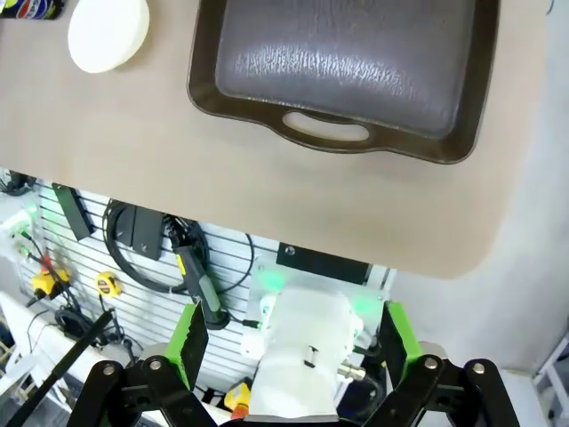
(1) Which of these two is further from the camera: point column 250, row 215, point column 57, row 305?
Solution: point column 57, row 305
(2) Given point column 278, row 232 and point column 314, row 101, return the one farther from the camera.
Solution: point column 278, row 232
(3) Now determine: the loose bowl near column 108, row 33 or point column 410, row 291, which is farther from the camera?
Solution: point column 410, row 291
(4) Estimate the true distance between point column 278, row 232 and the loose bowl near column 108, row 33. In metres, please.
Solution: 0.298m
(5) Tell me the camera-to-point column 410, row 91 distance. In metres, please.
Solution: 0.279m
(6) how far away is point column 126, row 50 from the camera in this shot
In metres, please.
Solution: 0.272m
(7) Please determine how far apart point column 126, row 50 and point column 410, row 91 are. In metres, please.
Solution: 0.289m
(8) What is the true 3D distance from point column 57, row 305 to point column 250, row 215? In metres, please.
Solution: 0.766m
